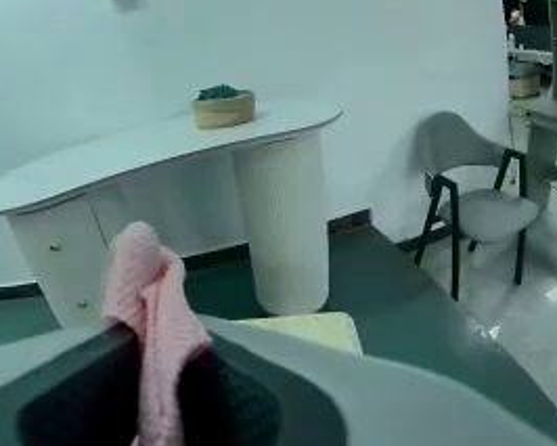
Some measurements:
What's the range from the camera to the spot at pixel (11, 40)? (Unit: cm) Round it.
~78 cm
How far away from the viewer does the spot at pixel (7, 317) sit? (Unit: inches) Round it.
~47 in
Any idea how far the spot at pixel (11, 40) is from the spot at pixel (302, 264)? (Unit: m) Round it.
~1.42 m
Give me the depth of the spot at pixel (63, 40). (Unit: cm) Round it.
~87 cm
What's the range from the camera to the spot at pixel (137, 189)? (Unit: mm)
~1258 mm
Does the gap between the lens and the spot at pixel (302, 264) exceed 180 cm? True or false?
false
